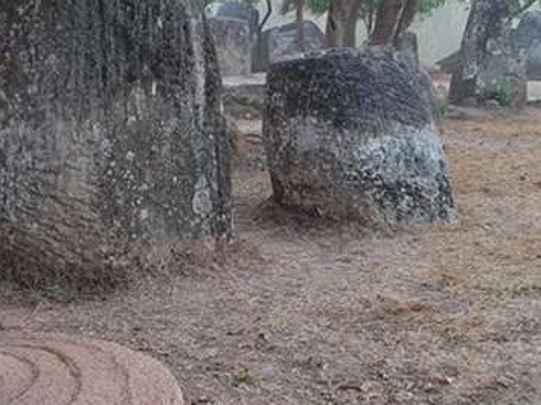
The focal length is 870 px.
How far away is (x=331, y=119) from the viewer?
6.28m

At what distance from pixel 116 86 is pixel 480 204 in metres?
3.62

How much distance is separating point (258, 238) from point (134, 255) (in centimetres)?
144

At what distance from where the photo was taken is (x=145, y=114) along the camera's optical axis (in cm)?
486

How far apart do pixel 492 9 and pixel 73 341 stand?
45.4 ft

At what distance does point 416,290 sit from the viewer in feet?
16.3

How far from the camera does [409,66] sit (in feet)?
22.4

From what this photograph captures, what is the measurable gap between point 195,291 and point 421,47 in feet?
152

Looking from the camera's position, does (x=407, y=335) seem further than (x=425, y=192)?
No

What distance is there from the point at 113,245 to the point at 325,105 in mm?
2210

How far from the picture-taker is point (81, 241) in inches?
184

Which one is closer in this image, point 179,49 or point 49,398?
point 49,398

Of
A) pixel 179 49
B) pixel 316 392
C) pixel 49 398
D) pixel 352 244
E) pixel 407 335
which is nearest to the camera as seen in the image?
pixel 49 398

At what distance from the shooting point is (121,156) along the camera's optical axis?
4.75 m

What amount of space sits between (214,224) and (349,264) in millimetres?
892

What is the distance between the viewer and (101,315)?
4375 mm

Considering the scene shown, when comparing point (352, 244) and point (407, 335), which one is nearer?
point (407, 335)

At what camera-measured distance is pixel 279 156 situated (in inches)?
259

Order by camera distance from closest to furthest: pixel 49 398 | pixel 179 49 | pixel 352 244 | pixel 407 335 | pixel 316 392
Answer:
pixel 49 398 < pixel 316 392 < pixel 407 335 < pixel 179 49 < pixel 352 244

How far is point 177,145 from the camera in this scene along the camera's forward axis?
502 centimetres

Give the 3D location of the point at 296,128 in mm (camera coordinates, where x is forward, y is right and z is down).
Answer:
(6424, 181, -534)

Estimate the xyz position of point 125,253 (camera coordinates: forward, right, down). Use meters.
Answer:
(4.81, -0.81, 0.28)

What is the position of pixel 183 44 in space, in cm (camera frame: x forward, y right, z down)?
(502, -50, -90)
